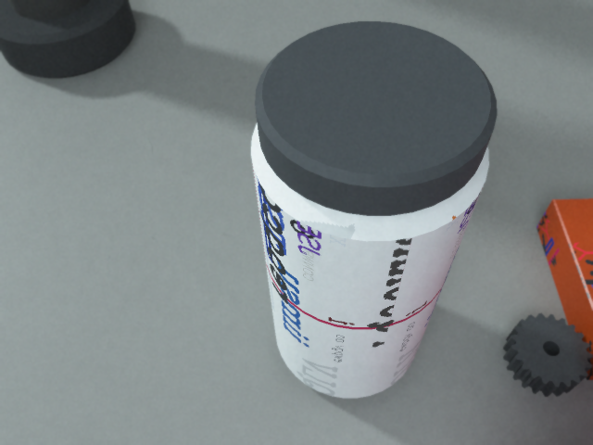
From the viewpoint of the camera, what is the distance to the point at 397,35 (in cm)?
15.1

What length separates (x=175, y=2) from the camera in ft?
1.394

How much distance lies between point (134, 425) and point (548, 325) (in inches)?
7.49

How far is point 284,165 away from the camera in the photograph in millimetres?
132

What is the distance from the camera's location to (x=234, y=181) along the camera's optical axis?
1.039ft

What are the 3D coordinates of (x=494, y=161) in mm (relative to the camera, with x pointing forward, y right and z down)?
(320, 117, -36)

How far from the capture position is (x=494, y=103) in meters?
0.136

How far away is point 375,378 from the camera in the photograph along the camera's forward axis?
21.9 centimetres

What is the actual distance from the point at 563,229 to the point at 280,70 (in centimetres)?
18.3

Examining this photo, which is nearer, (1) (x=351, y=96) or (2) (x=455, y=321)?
(1) (x=351, y=96)

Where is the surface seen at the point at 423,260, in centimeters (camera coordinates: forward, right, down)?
(14.8, 3.5, 1.1)

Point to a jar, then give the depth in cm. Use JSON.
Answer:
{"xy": [365, 194], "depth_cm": 12.5}

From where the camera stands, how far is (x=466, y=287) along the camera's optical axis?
0.272 metres

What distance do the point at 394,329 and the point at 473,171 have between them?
2.71 inches

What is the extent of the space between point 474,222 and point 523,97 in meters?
0.110

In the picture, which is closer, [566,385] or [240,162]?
[566,385]

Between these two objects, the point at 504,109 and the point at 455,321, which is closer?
the point at 455,321

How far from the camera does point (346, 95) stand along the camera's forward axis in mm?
137
